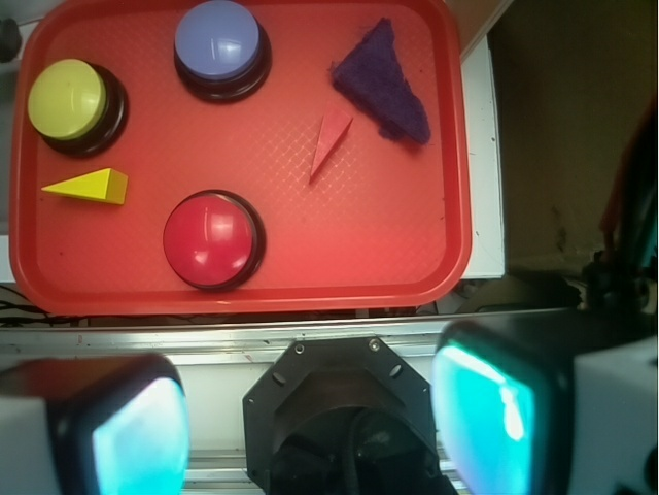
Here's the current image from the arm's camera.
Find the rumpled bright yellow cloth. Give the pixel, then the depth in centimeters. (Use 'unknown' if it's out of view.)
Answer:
unknown
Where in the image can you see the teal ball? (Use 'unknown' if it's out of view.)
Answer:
unknown
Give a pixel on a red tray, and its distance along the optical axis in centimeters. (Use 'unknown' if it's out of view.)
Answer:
(443, 154), 30.0 centimetres
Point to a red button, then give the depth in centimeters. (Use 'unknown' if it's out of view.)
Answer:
(211, 238), 26.2 centimetres
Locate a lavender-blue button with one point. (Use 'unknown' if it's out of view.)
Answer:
(217, 44)
